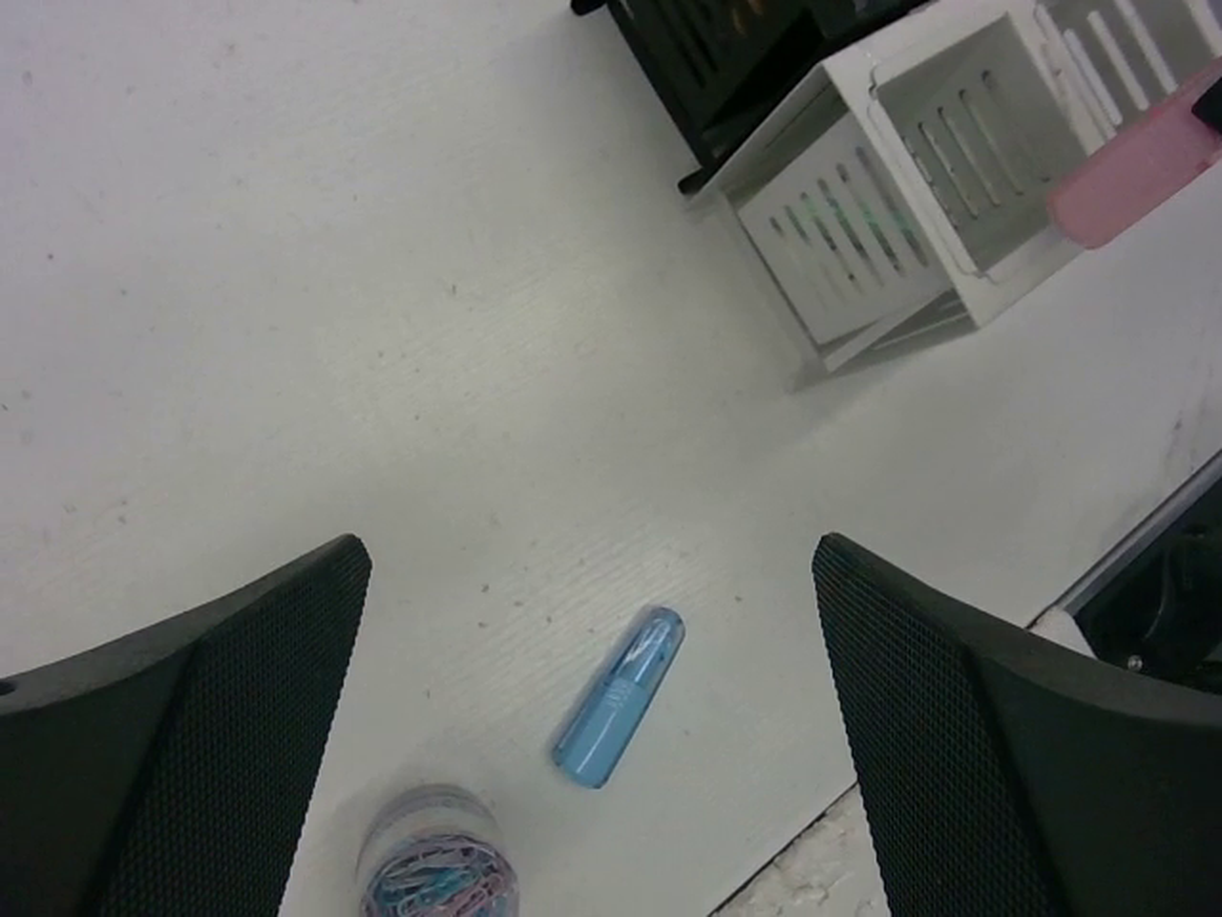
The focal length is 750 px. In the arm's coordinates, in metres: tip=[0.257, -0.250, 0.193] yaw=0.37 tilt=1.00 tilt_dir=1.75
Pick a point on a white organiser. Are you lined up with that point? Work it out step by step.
White organiser: at (888, 191)
Spot straight below the gripper: (477, 572)
Offset right in the picture ≈ 0.130 m
Offset up in the picture ≈ 0.137 m
Picture right, in the arm's axes = (cos(yaw), sin(yaw)) = (cos(0.37), sin(0.37)) = (0.932, 0.362)
Picture up, in the arm's axes = (-sin(yaw), cos(yaw)) = (-0.362, 0.932)
Move = offset right × picture right + offset up × picture up = 0.130 × (0.932, 0.362) + 0.137 × (-0.362, 0.932) = (0.072, 0.175) m
Goal = tip + move = (0.257, -0.250) + (0.072, 0.175) = (0.329, -0.075) m
Distance to move = √(0.072² + 0.175²) = 0.189 m
Lined up (within 0.02 m)? 0.189 ≥ 0.02, so no
